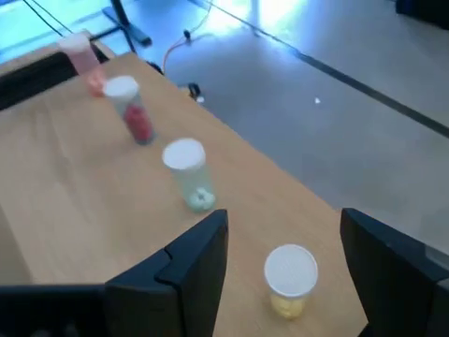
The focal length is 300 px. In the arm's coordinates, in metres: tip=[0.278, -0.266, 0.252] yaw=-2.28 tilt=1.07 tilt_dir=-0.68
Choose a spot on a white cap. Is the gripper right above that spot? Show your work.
White cap: at (290, 263)
Where the gripper would land: (288, 272)
Gap right in the image ~ 0.001 m
Gap up in the image ~ 0.005 m
Image right, in the arm's axes = (cos(yaw), sin(yaw)) = (cos(-2.28), sin(-2.28)) = (-0.651, -0.759)
Image up, in the arm's axes = (-sin(yaw), cos(yaw)) = (0.759, -0.651)
Move = gap right * image right + gap up * image up = 0.001 * (-0.651, -0.759) + 0.005 * (0.759, -0.651) = (0.003, -0.004) m
Target = tip + move = (0.278, -0.266) + (0.003, -0.004) = (0.281, -0.270) m
Distance to move = sqrt(0.003**2 + (-0.004)**2) = 0.005 m
Lined up (within 0.02 m)? 0.005 < 0.02, so yes
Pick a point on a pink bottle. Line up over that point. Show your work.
Pink bottle: at (74, 45)
Where the gripper would land: (288, 272)
Gap right in the image ~ -0.193 m
Gap up in the image ~ 0.219 m
Image right, in the arm's axes = (cos(yaw), sin(yaw)) = (cos(-2.28), sin(-2.28)) = (-0.651, -0.759)
Image up, in the arm's axes = (-sin(yaw), cos(yaw)) = (0.759, -0.651)
Move = gap right * image right + gap up * image up = -0.193 * (-0.651, -0.759) + 0.219 * (0.759, -0.651) = (0.292, 0.004) m
Target = tip + move = (0.278, -0.266) + (0.292, 0.004) = (0.570, -0.262) m
Distance to move = sqrt(0.292**2 + 0.004**2) = 0.292 m
Lined up before the move (within 0.02 m)? 0.292 >= 0.02, so no
